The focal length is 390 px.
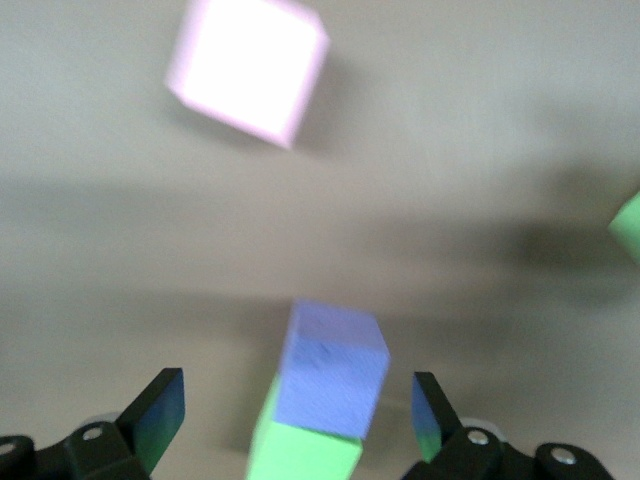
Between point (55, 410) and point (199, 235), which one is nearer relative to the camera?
point (199, 235)

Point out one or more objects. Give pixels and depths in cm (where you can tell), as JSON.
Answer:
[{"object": "held green block", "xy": [630, 225]}, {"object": "purple block", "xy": [332, 369], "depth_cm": 23.2}, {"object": "pink block", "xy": [248, 65], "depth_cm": 19.4}]

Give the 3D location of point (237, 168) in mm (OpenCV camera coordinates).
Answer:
(-58, -51, 263)

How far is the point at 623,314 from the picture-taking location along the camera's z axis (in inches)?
11.88

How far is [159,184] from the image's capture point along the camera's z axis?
0.26m

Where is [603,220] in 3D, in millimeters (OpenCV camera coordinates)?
(208, -18, 284)

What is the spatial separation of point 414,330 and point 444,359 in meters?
0.04

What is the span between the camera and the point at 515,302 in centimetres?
29.5

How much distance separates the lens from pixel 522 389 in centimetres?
31.1

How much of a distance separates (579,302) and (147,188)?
1.086 feet

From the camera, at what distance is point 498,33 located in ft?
0.83

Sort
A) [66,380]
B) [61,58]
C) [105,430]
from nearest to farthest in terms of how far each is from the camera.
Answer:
[105,430] < [61,58] < [66,380]

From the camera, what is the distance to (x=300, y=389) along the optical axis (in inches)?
9.18

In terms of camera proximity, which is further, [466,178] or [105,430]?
[466,178]

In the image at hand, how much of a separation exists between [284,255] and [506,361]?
0.638 feet

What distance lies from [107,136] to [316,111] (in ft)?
0.46

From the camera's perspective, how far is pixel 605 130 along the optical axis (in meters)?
0.27

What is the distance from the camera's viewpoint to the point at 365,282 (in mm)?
284
